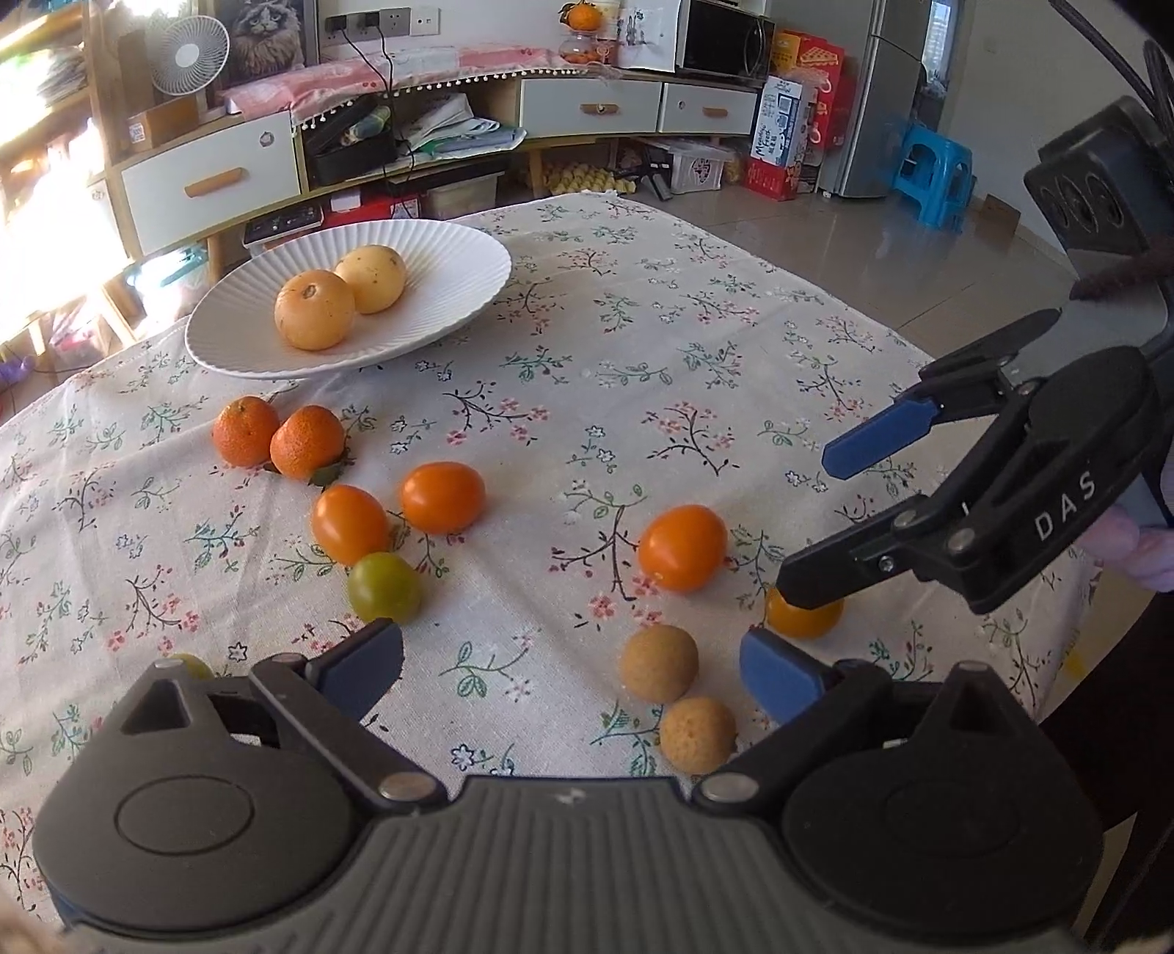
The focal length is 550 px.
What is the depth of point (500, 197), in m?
1.347
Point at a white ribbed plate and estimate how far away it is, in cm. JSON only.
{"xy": [458, 266], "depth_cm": 33.8}
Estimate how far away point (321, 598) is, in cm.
20.9
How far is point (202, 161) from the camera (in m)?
0.706
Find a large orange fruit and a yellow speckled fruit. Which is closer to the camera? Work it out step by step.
Large orange fruit: at (312, 439), depth: about 23.2 cm
Yellow speckled fruit: at (658, 660), depth: about 17.4 cm
Comparison: 17.4 < 23.2
Closer to the camera: yellow speckled fruit
